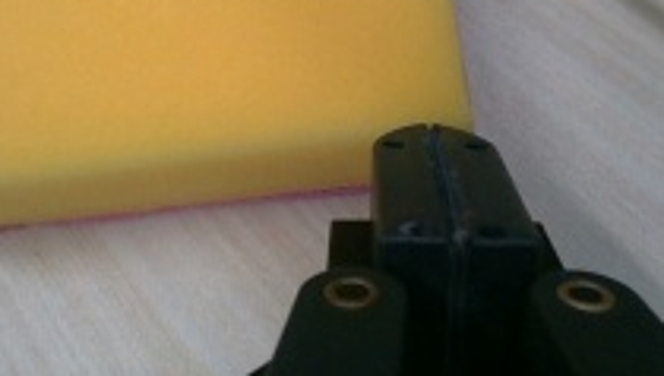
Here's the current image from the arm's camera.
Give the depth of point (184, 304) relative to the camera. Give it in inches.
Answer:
5.3in
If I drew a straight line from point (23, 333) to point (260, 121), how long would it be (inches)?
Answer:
2.7in
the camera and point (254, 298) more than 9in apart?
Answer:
no
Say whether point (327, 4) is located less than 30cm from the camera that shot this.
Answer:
yes
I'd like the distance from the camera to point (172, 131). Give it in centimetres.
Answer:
10.9cm
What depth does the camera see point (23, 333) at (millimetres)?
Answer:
138mm
